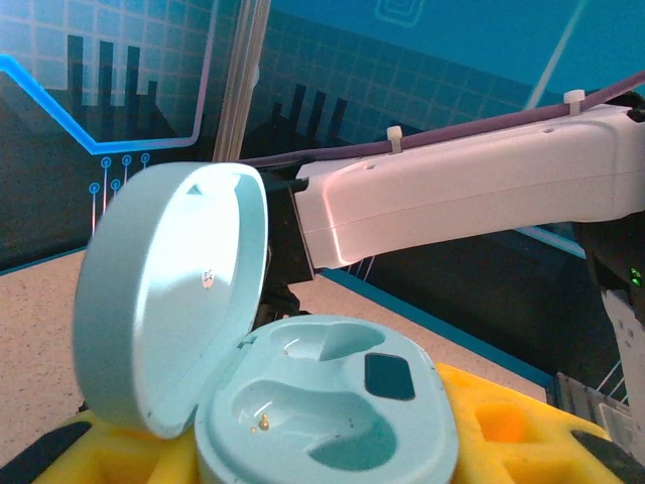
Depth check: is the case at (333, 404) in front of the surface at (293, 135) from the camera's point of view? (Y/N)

Y.

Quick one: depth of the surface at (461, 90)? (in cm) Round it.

Estimated at 61 cm.

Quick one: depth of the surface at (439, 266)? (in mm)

The surface at (439, 266) sits about 701 mm away.

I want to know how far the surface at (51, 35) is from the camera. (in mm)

I'd estimate 461 mm.

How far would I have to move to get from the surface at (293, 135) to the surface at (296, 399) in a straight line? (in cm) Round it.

Just about 73 cm.

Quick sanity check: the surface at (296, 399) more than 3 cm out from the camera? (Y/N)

Y.

